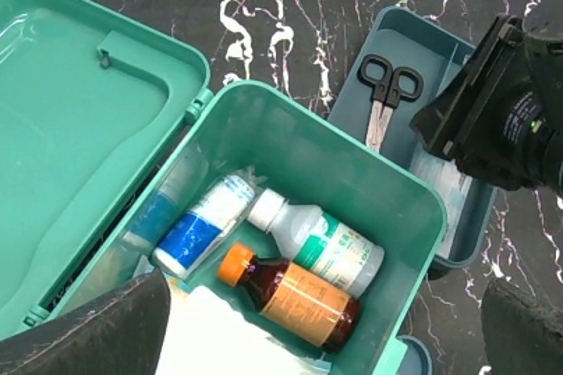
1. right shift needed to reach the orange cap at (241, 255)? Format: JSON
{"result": false}
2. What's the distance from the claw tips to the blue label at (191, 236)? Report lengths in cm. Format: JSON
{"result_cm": 24.1}
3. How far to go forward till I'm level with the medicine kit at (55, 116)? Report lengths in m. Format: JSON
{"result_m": 0.186}
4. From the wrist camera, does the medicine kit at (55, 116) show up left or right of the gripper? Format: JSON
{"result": "left"}
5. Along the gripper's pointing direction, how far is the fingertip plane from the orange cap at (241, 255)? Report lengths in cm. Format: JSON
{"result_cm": 14.0}
